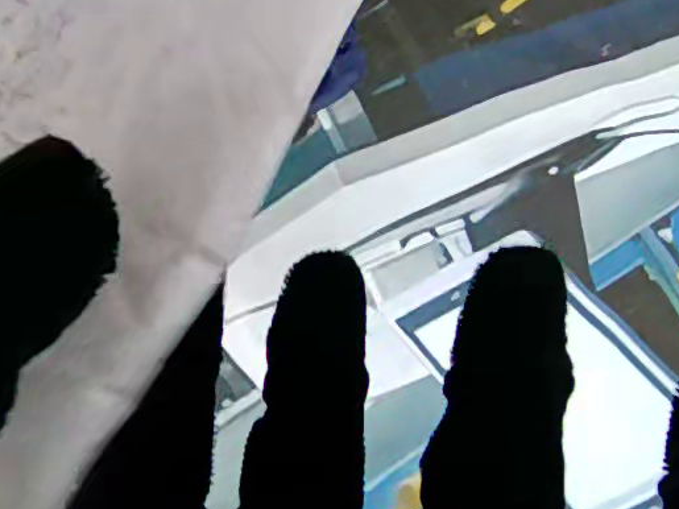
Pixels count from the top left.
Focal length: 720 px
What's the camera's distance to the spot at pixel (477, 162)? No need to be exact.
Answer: ~37 centimetres
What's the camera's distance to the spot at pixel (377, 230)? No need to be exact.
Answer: ~35 centimetres
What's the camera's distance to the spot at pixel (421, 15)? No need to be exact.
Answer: ~40 centimetres
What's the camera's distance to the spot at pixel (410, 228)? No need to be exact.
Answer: ~35 centimetres
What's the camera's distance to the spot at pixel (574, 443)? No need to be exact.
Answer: ~32 centimetres
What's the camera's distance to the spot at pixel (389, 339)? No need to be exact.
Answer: ~33 centimetres
